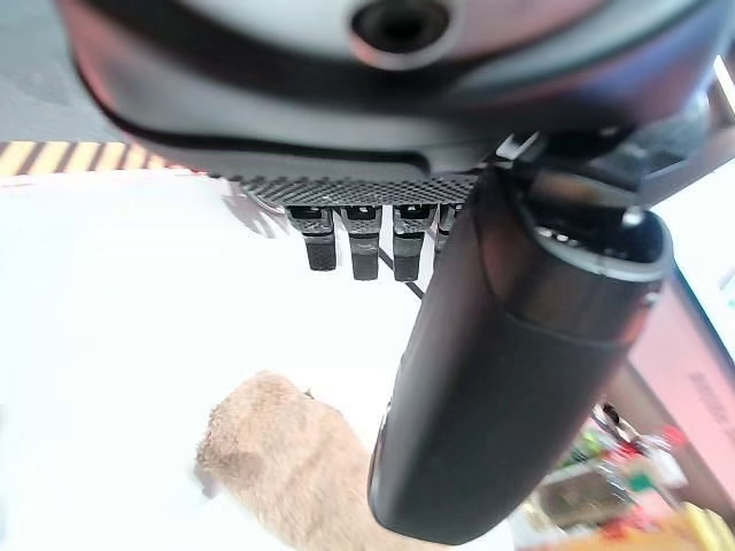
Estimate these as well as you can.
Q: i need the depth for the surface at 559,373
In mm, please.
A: approximately 62 millimeters
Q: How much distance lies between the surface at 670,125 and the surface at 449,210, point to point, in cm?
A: approximately 7.1 centimeters
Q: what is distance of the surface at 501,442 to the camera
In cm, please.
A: approximately 7.7 centimeters
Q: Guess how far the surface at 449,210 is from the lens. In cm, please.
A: approximately 11.6 centimeters
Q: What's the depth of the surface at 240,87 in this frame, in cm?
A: approximately 4.5 centimeters
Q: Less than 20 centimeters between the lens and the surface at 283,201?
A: yes
